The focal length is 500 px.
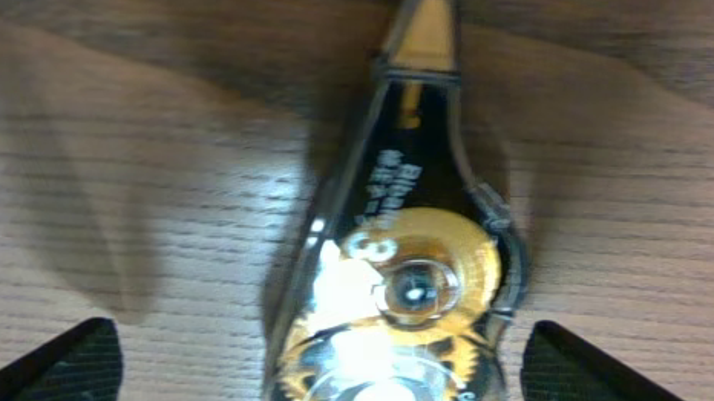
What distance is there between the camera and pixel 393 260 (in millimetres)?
79

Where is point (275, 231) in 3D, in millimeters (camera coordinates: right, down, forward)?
(-16, 6, 93)

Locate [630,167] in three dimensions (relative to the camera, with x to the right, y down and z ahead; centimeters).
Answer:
(4.9, -0.6, 9.2)

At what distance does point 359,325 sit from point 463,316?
0.017 metres

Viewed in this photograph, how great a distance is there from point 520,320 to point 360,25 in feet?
0.234

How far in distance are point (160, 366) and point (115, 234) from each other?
3.6 cm

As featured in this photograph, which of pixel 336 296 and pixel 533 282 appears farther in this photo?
pixel 533 282

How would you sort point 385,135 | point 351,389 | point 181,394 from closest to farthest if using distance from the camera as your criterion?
point 385,135 → point 351,389 → point 181,394

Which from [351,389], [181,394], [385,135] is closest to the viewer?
[385,135]

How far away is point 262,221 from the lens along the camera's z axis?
92 millimetres

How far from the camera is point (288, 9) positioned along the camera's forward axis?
0.073 meters

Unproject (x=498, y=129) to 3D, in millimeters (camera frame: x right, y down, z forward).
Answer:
(24, -12, 86)

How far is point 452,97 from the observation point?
69mm

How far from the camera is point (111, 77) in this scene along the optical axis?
76mm

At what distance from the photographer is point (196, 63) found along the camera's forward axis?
0.248 ft

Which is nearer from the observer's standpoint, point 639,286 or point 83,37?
point 83,37

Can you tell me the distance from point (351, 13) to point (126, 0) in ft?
0.111

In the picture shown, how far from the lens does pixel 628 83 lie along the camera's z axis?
0.084 meters

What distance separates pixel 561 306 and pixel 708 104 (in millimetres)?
47

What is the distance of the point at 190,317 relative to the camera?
103 mm

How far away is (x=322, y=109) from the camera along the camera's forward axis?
0.267 ft

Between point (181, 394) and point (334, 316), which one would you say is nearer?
point (334, 316)

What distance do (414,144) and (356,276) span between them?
0.023 metres
